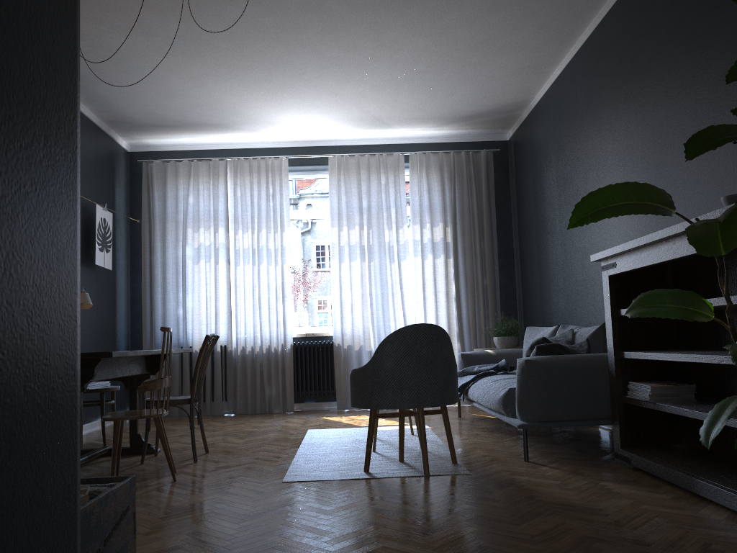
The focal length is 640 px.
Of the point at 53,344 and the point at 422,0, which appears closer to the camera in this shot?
the point at 53,344

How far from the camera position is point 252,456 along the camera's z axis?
165 inches

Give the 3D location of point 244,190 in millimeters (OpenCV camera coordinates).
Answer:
(-1353, -1049, 6956)

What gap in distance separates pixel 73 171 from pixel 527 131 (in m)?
5.69

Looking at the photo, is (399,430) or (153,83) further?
(153,83)

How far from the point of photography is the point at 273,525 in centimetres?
258

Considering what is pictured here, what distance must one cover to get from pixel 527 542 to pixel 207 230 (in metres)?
5.45

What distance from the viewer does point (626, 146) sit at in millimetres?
4233

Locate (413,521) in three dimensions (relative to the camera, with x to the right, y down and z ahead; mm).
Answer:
(180, 940, 2554)

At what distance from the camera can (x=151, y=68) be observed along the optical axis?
204 inches

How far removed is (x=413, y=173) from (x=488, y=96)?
130 cm

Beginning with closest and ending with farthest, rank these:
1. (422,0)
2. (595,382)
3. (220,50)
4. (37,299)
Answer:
(37,299) → (595,382) → (422,0) → (220,50)

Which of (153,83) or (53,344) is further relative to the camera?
(153,83)

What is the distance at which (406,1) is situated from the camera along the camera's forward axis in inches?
170

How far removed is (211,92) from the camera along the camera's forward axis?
5.72 metres

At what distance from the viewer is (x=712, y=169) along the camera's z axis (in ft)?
10.7

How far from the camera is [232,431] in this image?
5.46 m

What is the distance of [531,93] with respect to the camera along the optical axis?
6.06 meters

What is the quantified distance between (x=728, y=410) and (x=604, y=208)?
0.59 meters

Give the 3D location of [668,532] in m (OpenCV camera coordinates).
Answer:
(1.08, 0.88, 2.29)

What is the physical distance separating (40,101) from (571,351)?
11.1 ft

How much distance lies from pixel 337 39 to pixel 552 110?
210 cm

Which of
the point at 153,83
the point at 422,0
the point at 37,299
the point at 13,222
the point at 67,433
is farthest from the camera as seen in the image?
the point at 153,83
